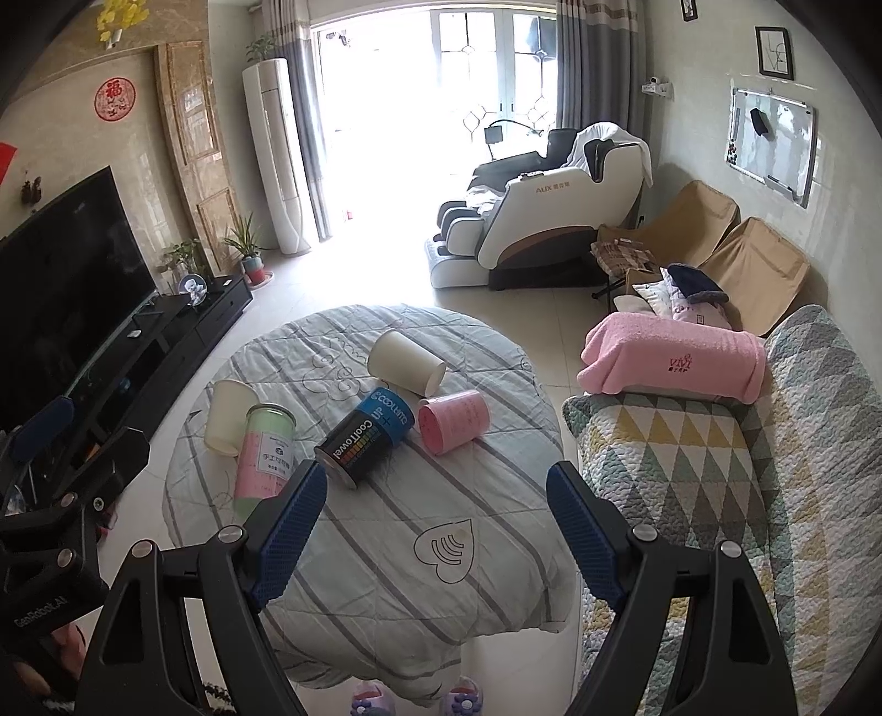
To grasp the can, the gripper must open about 6.1 centimeters.
From where the picture was taken, the triangle-pattern quilt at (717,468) is about 66.5 centimeters away.
The Euclidean distance from the pink towel at (673,364) to the can at (364,435) measures 83.7 centimeters.
